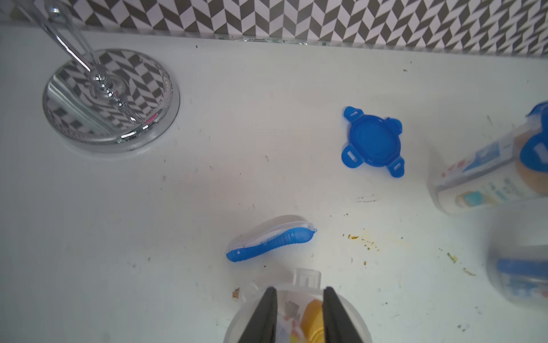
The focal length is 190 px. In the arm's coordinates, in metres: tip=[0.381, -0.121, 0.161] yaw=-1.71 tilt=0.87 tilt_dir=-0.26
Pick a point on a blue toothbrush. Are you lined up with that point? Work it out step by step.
Blue toothbrush: at (269, 241)
Spot straight below the gripper: (272, 279)
Offset right in the picture ≈ -0.005 m
Offset up in the picture ≈ 0.039 m
Picture right, in the arm's axes = (cos(yaw), sin(yaw)) = (cos(-1.71), sin(-1.71)) = (-0.139, -0.990)
Picture up, in the arm's axes = (-sin(yaw), cos(yaw)) = (0.990, -0.139)
Move = offset right · picture right + offset up · picture up = -0.005 · (-0.139, -0.990) + 0.039 · (0.990, -0.139) = (0.039, 0.000) m
Goal = tip + move = (0.381, -0.121) + (0.039, 0.000) = (0.420, -0.121) m
Distance to move = √(0.039² + 0.000²) = 0.039 m
Lined up (within 0.02 m)? 0.039 ≥ 0.02, so no
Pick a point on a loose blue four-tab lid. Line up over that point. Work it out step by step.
Loose blue four-tab lid: at (371, 141)
Spot straight below the gripper: (272, 279)
Offset right in the picture ≈ 0.149 m
Offset up in the picture ≈ 0.185 m
Picture right, in the arm's axes = (cos(yaw), sin(yaw)) = (cos(-1.71), sin(-1.71)) = (-0.139, -0.990)
Picture up, in the arm's axes = (-sin(yaw), cos(yaw)) = (0.990, -0.139)
Move = offset right · picture right + offset up · picture up = 0.149 · (-0.139, -0.990) + 0.185 · (0.990, -0.139) = (0.162, -0.173) m
Goal = tip + move = (0.381, -0.121) + (0.162, -0.173) = (0.543, -0.294) m
Distance to move = √(0.162² + (-0.173)²) = 0.237 m
Already lined up (within 0.02 m)? 0.237 ≥ 0.02, so no
